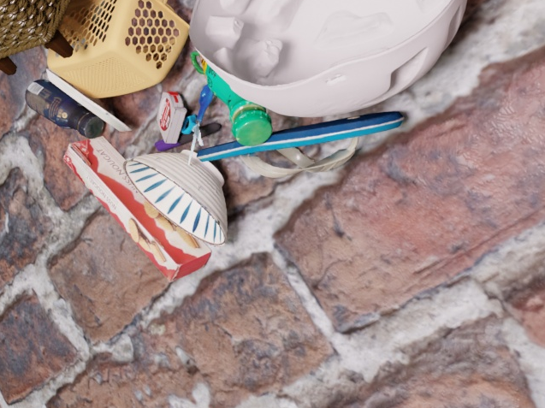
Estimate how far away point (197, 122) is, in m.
1.040
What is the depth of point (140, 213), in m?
1.168
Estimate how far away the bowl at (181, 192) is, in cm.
107.9
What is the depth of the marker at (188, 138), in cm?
112.0
